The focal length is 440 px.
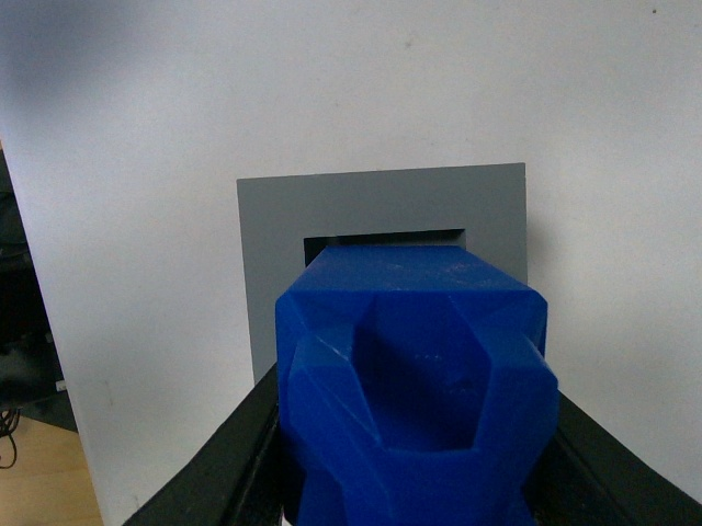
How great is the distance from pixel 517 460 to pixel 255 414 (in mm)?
42

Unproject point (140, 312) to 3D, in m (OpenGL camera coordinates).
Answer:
(-0.108, -0.023, -0.223)

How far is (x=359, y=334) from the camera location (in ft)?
0.245

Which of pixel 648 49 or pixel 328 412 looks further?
pixel 648 49

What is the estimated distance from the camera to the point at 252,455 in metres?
0.066

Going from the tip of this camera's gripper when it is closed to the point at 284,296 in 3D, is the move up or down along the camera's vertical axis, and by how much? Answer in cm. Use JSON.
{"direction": "up", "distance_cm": 1.8}

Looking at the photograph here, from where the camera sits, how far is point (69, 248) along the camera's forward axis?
8.67 inches

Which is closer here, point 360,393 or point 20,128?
point 360,393

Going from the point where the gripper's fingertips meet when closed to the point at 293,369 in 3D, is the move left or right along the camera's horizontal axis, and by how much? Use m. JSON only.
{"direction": "left", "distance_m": 0.017}

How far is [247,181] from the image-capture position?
13.1 centimetres

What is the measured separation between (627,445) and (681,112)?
178mm

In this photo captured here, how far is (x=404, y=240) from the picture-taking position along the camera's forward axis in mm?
142

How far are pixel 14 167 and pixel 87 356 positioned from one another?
0.336 ft

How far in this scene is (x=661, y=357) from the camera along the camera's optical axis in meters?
0.231

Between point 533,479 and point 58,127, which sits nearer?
point 533,479

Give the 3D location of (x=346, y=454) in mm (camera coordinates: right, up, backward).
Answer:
(-1, -27, -62)

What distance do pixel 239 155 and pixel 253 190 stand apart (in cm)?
9.7

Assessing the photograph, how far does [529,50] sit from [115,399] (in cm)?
27.6

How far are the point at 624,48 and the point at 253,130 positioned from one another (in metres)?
0.192

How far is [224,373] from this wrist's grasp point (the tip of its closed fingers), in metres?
0.149

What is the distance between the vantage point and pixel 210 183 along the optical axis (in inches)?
8.63

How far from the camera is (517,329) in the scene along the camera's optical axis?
0.073 meters

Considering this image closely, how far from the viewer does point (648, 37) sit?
219 mm

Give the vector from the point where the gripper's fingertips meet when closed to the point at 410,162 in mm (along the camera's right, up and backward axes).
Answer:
(22, 75, -118)

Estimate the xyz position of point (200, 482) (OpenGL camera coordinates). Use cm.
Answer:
(-2.2, -3.1, -6.2)
